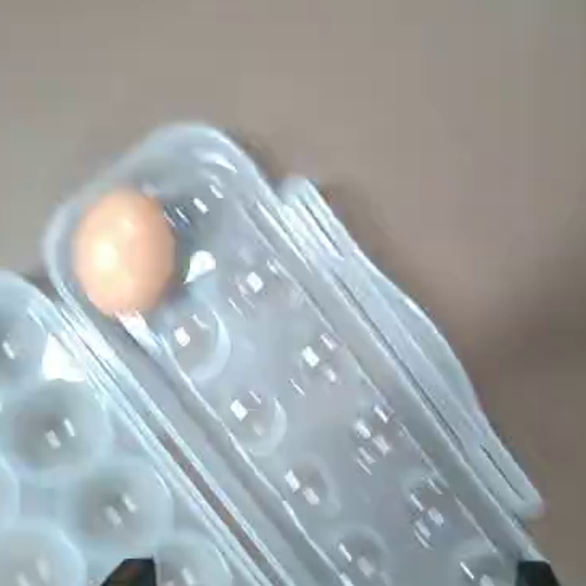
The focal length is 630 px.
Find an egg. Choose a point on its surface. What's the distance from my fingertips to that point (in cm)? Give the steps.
Where the fingertips would meet: at (339, 570), depth ≈ 15.6 cm
Egg: at (124, 258), depth ≈ 27.4 cm
Forward = object depth - fingertip depth = 27.4 - 15.6 = 11.8 cm
Right of the fingertips ≈ -10.1 cm
Down from the fingertips ≈ -9.9 cm
Straight-line distance = √(forward² + right² + down²) = √(11.8² + (-10.1)² + (-9.9)²) = 18.4 cm
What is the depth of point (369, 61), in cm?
30.1
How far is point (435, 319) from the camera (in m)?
0.31
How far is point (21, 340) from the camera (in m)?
0.30
